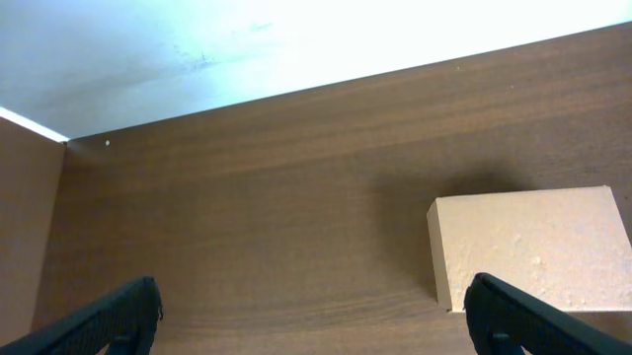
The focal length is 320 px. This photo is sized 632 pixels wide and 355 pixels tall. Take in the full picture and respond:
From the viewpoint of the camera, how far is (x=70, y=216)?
2.091ft

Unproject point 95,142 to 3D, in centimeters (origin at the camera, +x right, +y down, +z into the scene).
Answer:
(-48.2, -7.8, 68.9)

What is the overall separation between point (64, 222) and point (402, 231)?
65.2 cm

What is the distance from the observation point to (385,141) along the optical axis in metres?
0.559

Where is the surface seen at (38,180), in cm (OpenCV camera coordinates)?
(-56.0, 0.5, 63.5)

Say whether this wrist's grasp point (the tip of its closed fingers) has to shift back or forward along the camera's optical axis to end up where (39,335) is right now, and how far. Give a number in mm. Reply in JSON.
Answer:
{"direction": "back", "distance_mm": 35}

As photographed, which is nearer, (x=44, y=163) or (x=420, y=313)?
(x=420, y=313)

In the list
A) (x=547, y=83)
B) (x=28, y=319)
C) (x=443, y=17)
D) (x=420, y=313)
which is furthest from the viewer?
(x=28, y=319)

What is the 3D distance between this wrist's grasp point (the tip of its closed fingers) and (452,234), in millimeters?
337

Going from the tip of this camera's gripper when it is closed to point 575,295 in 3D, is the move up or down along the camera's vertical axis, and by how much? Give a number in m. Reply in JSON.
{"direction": "down", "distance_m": 0.093}

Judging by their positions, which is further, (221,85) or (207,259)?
(221,85)

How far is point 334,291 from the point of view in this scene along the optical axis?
0.493 m

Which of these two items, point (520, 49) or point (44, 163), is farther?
point (44, 163)

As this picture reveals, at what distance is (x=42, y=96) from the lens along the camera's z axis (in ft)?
1.863

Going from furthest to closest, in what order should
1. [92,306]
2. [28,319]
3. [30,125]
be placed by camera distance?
[30,125] > [28,319] > [92,306]

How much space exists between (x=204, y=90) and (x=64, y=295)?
45.6cm

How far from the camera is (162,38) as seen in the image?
0.478 m

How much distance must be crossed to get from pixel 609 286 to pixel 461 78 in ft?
1.241

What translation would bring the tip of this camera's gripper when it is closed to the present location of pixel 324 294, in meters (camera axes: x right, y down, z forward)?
(0.011, 0.146, 0.400)

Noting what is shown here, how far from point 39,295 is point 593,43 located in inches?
42.94

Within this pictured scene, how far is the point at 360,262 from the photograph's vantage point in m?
0.500

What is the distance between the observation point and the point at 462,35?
1.750ft

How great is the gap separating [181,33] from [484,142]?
0.503m

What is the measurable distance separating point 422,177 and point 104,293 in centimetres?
59.2

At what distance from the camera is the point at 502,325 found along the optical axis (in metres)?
0.078

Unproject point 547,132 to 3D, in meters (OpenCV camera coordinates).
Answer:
(0.369, -0.073, 0.510)

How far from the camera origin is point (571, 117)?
1.675ft
